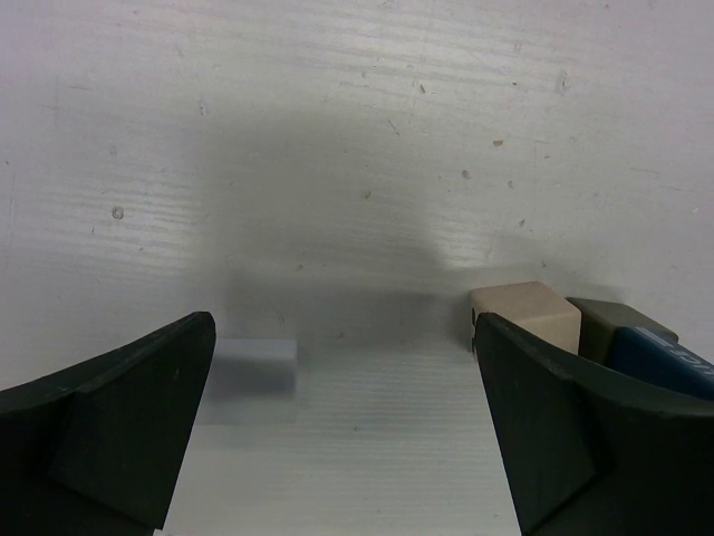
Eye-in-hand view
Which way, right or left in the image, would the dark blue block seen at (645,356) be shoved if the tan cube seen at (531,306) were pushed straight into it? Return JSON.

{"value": "right"}

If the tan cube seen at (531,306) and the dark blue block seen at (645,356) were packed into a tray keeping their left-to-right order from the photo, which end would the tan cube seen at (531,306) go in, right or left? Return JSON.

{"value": "left"}

